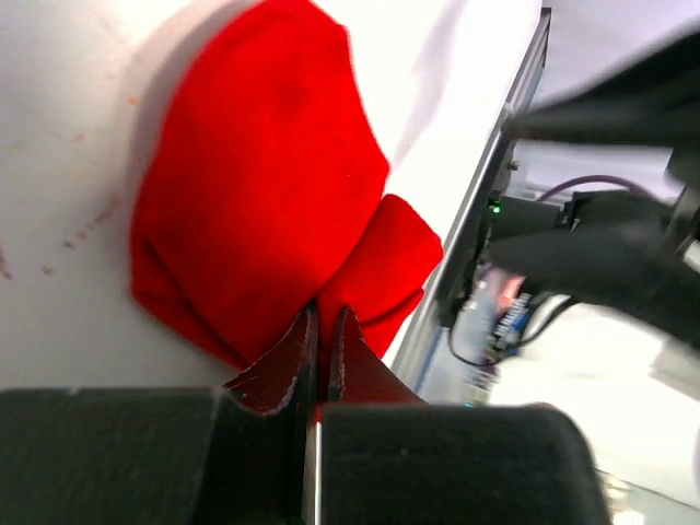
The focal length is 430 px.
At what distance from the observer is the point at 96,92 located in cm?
7.4

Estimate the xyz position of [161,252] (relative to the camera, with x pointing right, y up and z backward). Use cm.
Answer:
(-4.0, 0.3, -9.2)

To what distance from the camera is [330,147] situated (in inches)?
5.10

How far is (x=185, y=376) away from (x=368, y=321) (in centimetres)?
6.5

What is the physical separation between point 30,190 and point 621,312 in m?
0.177

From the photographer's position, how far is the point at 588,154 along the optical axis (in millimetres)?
623

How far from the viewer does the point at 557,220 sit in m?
0.357

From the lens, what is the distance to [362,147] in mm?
142

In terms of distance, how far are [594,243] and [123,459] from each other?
185 mm

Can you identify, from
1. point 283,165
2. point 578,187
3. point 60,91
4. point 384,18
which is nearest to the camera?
point 60,91

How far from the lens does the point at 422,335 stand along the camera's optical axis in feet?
1.061

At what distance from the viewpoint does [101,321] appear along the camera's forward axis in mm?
86

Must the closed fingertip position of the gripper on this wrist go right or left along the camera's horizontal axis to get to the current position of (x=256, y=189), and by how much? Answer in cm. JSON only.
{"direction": "left", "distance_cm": 1.7}

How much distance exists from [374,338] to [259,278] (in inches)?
2.13

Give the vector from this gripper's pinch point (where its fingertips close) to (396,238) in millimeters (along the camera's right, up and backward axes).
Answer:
(23, 27, -6)

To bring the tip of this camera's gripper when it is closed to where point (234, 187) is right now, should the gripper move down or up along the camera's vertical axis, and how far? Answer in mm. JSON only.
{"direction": "up", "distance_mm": 36}

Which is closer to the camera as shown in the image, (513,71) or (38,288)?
(38,288)

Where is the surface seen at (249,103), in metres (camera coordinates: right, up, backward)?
(-0.023, 0.038, -0.101)

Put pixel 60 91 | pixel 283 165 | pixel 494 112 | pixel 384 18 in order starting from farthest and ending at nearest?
1. pixel 494 112
2. pixel 384 18
3. pixel 283 165
4. pixel 60 91

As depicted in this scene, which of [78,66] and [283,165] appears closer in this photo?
[78,66]

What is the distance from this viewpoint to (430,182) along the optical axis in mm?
254

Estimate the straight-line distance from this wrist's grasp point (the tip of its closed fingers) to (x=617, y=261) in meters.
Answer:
0.112

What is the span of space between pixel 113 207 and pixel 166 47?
0.033 meters

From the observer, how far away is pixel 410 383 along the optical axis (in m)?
0.327

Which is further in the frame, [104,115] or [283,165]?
[283,165]

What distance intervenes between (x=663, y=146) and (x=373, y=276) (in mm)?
94

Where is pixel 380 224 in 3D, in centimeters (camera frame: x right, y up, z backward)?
(1.1, 1.5, -15.5)
